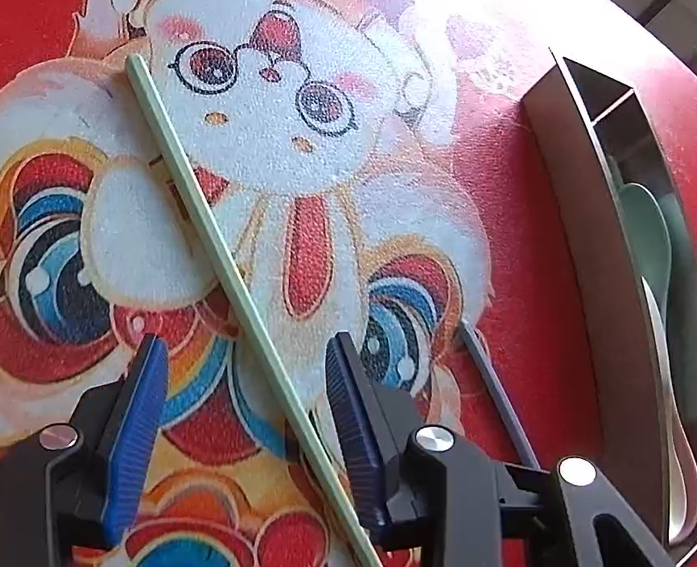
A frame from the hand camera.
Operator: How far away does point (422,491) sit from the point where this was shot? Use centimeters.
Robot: About 7.4 centimeters
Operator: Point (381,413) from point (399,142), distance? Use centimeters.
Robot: About 15.1 centimeters
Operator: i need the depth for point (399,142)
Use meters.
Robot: About 0.213 meters
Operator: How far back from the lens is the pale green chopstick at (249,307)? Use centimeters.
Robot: About 15.8 centimeters
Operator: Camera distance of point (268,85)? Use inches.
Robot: About 7.5 inches
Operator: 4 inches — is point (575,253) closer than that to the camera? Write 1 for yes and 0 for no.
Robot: 0
